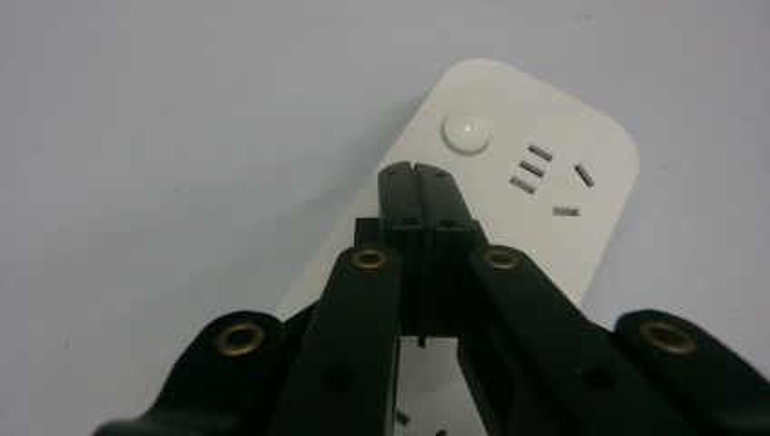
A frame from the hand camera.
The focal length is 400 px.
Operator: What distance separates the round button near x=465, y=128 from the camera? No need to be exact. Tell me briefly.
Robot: Maybe 12 cm.
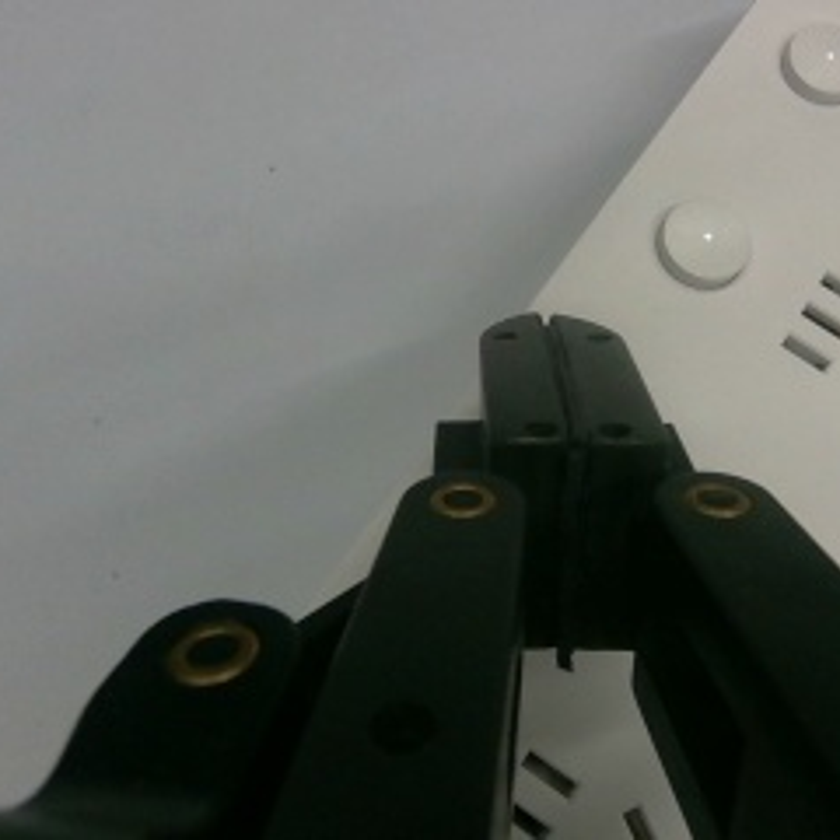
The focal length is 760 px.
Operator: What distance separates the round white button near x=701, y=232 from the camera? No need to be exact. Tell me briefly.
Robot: Maybe 12 cm.
